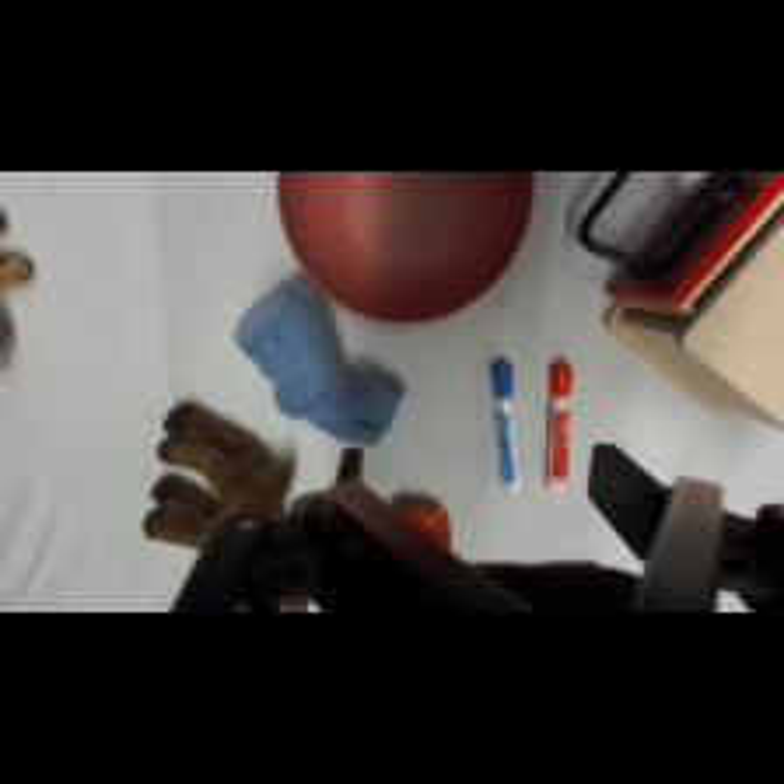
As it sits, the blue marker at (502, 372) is 0.015 m tall.
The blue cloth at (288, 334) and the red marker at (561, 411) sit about 0.241 m from each other.
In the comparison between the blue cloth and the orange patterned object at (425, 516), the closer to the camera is the blue cloth.
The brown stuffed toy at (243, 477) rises 0.050 m from the table.
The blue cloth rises 0.070 m from the table.
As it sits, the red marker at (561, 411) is 0.017 m tall.
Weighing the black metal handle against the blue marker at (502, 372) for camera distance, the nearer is the black metal handle.
